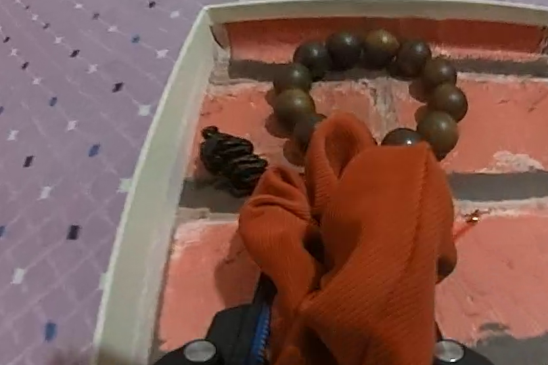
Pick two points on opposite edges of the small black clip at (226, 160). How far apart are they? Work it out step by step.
True span ≈ 2.1 cm
Edge pixels: (213, 175), (247, 139)
Span in pixels = √((247 − 213)² + (175 − 139)²) = 50 px
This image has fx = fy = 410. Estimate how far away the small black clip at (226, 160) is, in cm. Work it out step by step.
Depth = focal length × true span ÷ span in pixels = 410 × 2.1 ÷ 50 = 17.2 cm
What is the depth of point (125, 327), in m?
0.118
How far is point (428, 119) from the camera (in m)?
0.175
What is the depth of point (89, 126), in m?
0.210
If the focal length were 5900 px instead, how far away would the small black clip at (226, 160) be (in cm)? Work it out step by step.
Depth = focal length × true span ÷ span in pixels = 5900 × 2.1 ÷ 50 = 247.8 cm
